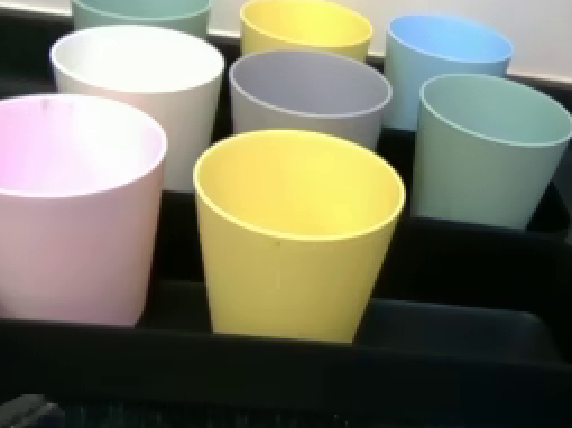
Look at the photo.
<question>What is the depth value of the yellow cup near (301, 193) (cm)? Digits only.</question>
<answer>29.8</answer>
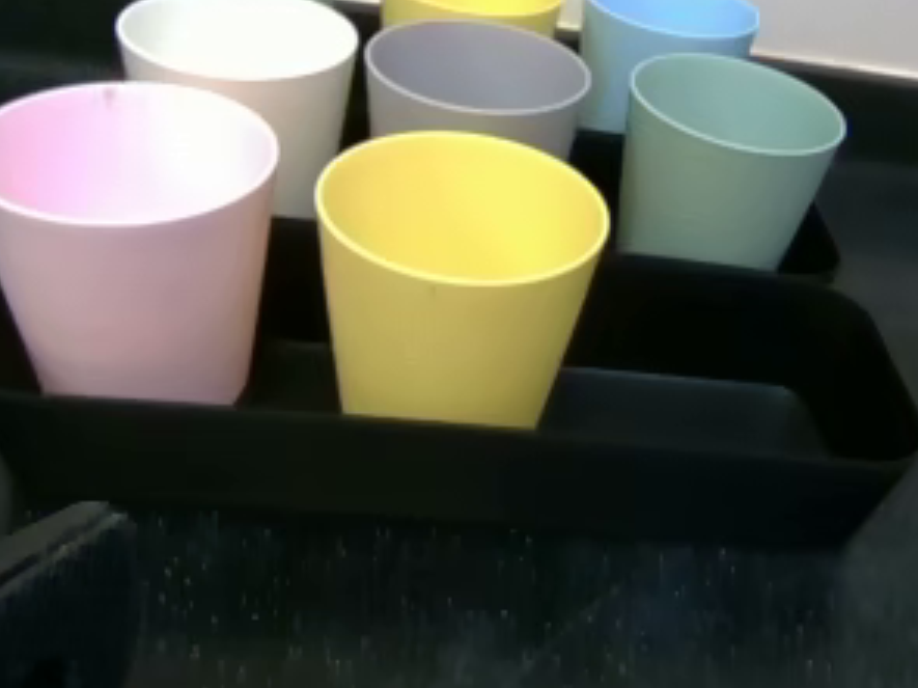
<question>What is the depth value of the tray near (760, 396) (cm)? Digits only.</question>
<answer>36.0</answer>
